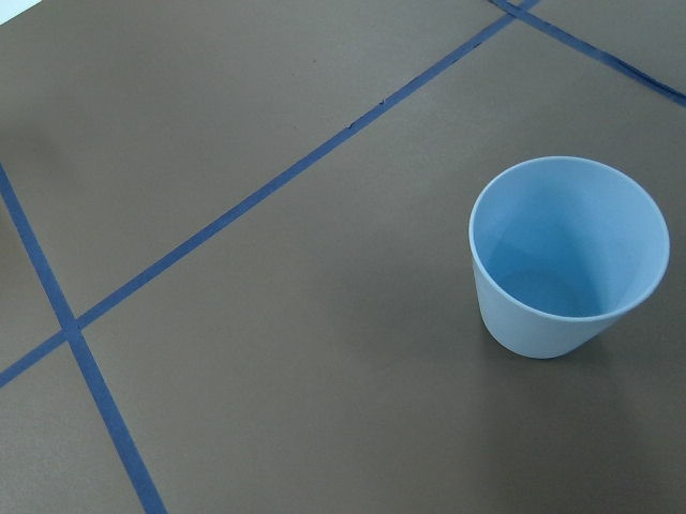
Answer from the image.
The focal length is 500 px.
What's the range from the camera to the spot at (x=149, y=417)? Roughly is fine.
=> ~29 centimeters.
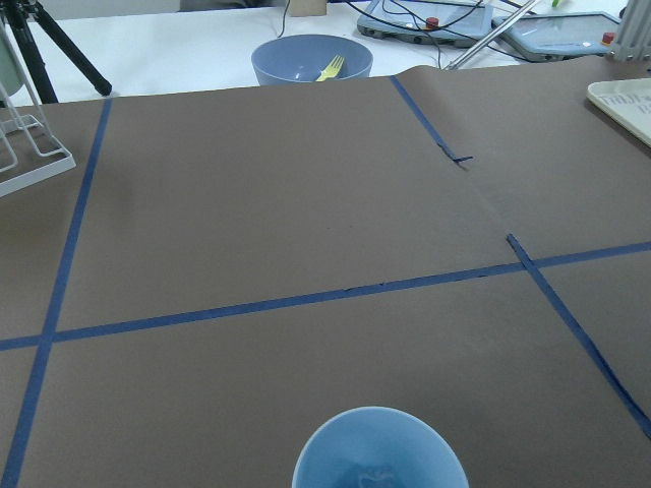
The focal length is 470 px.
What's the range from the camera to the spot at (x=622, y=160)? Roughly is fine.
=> ~54 centimeters.
